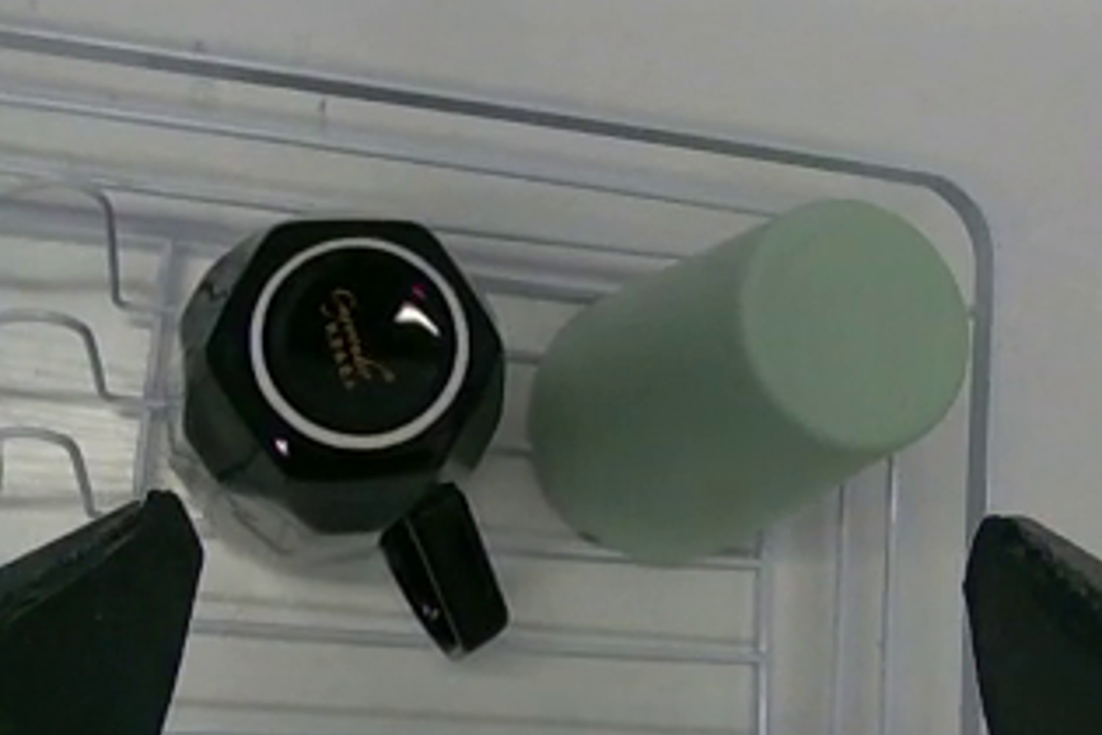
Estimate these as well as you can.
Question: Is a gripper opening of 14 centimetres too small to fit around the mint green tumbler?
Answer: Nope

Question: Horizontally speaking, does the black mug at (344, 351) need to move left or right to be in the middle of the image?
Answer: Right

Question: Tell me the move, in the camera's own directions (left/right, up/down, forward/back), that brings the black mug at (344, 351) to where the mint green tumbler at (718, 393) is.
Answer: Right by 8.1 centimetres, down by 0.9 centimetres and forward by 2.6 centimetres

